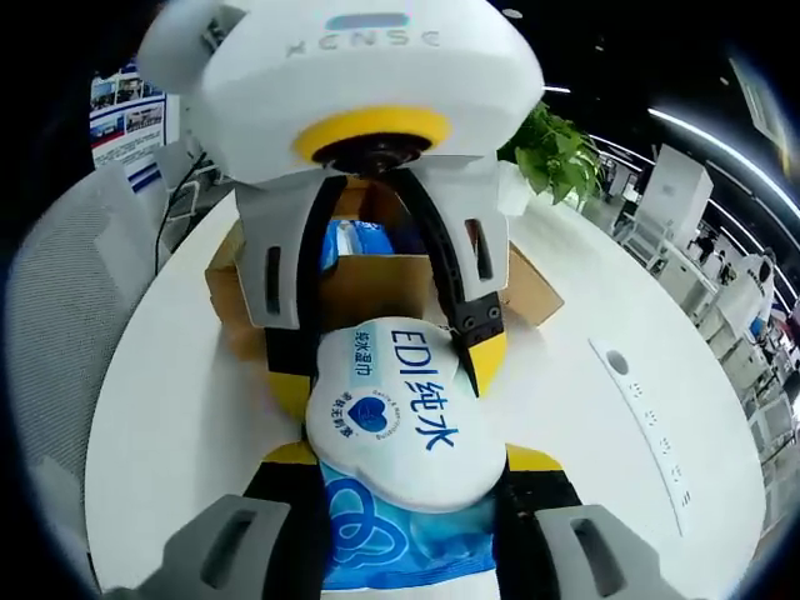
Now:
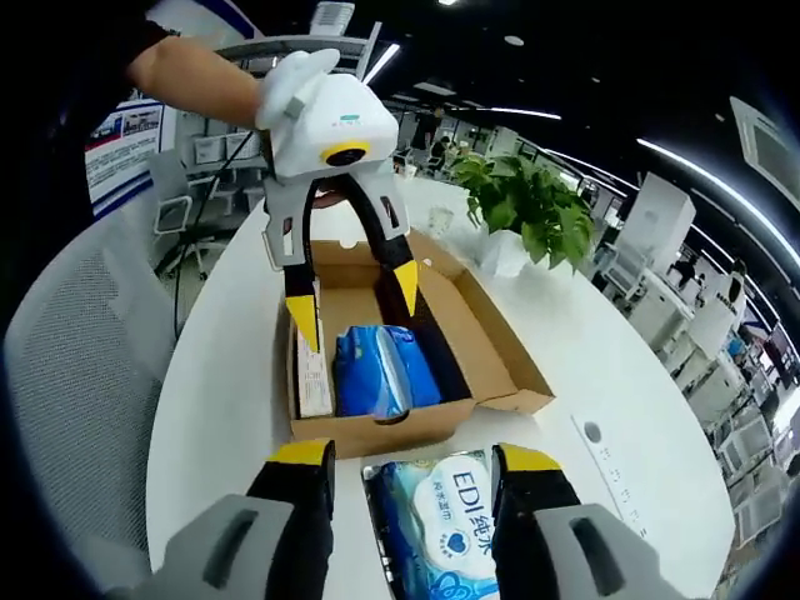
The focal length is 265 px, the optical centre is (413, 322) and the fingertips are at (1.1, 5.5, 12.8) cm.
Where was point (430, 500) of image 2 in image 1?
[342, 350]
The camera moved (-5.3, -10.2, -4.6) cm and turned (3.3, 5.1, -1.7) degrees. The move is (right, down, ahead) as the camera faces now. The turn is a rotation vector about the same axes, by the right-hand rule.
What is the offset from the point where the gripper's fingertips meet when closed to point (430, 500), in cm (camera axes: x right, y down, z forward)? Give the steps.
Match in image 1: (342, 350)
Lens distortion: too large to triangulate
Depth ≈ 16.5 cm
Right of the camera ≈ 1.3 cm
Down from the camera ≈ 13.4 cm
Offset = (right, down, depth) − fingertips = (1.3, 13.4, 16.5) − (1.1, 5.5, 12.8) = (0.2, 7.9, 3.7) cm
Would the fingertips close on that exact spot? no
